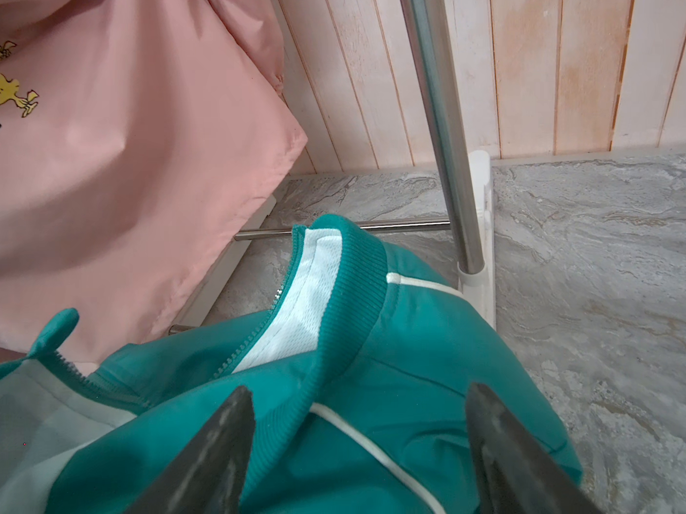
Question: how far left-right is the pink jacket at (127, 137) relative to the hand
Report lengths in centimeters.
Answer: Left by 21.6 cm.

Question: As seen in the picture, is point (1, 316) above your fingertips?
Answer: Yes.

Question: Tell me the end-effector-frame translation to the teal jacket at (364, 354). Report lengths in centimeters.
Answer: Left by 0.1 cm, then down by 3.1 cm, then forward by 4.5 cm.

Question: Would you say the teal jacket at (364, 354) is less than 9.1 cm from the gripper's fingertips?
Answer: Yes.

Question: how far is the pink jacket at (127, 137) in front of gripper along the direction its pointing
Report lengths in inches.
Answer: 9.1 in.

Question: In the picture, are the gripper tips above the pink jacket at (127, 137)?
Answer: No.

